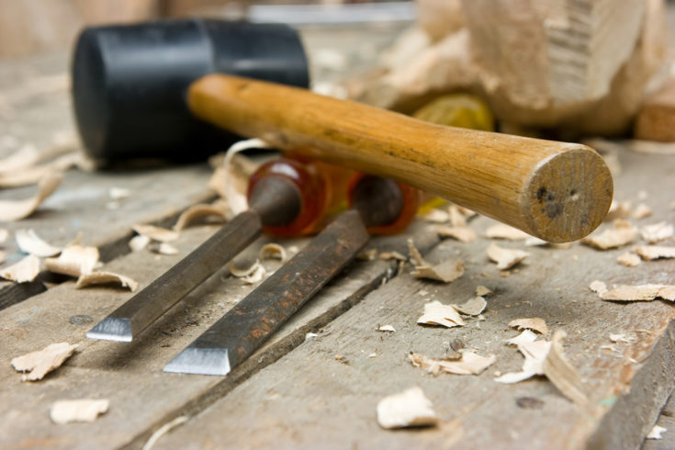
I'd like to know the distance between the wood shaving located at x=453, y=365 and the rusty chisel blade located at x=273, y=300. Give it in cm. Just the number.
7.2
Calculate the distance from the point at x=117, y=331 to the wood chisel located at x=268, y=211. Give it in cm. Just the number.
11.9
Say which is nearer to the lens: the wood chisel located at x=268, y=211 or the rusty chisel blade located at x=273, y=300.
rusty chisel blade
